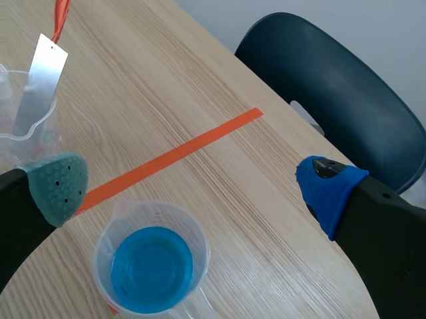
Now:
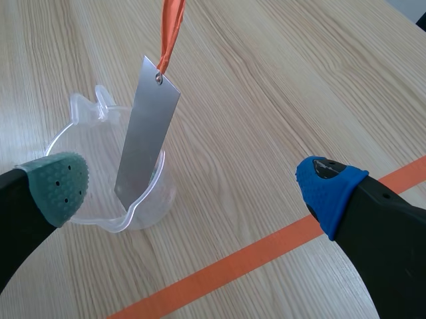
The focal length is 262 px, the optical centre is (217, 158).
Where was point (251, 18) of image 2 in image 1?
[123, 36]
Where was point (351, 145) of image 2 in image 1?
[191, 113]
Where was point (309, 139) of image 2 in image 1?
[164, 110]
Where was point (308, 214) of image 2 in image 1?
[164, 153]
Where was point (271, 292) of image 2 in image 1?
[139, 199]
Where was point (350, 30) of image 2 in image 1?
[191, 49]
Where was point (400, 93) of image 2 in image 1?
[220, 86]
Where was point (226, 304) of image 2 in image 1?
[107, 210]
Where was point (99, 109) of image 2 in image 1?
out of view
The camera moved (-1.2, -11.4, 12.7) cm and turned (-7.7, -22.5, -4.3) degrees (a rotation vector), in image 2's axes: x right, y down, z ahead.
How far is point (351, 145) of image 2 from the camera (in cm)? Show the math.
Match in image 1: (191, 113)
Lens distortion: small
Corrected for the turn = (191, 113) rotated by (7.7, 22.5, 4.3) degrees = (303, 75)
Disparity in y = 75 − 145 = -70 px
Pixels from centre = 75 − 158 = -83 px
Depth = (focal length × move down − pixels from centre × move ahead) / disparity = (262 × (-11.4) − (-83) × 12.7) / (-70) = (-2986.8 − (-1054.1)) / (-70) = -1932.7 / (-70) = 27.6 cm
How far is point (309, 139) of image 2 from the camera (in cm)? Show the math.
Match in image 1: (164, 110)
Lens distortion: small
Corrected for the turn = (164, 110) rotated by (7.7, 22.5, 4.3) degrees = (274, 72)
Disparity in y = 72 − 139 = -67 px
Pixels from centre = 72 − 158 = -86 px
Depth = (focal length × move down − pixels from centre × move ahead) / disparity = (262 × (-11.4) − (-86) × 12.7) / (-67) = (-2986.8 − (-1092.2)) / (-67) = -1894.6 / (-67) = 28.3 cm
